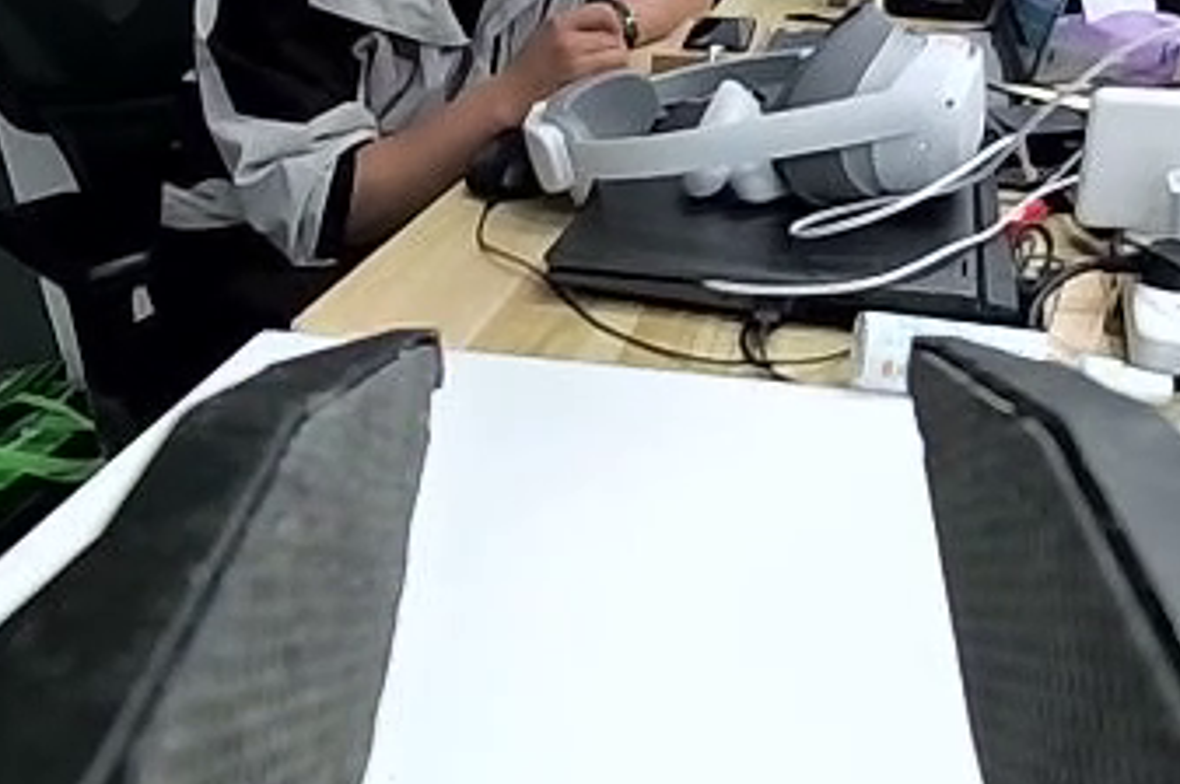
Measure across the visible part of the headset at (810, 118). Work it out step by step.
Physical size ~ 28.0 cm
Endpoints: (544, 188), (981, 74)
Size in pixels = sqrt((981 - 544)**2 + (188 - 74)**2) = 452 px
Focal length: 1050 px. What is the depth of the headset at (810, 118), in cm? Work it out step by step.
Distance = focal length * physical size / size in pixels = 1050 * 28.0 / 452 = 65.0 cm
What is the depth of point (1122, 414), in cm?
7.3
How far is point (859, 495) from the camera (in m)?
0.429
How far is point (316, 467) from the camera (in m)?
0.074
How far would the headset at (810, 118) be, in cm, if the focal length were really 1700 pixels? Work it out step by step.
Distance = focal length * physical size / size in pixels = 1700 * 28.0 / 452 = 105.3 cm
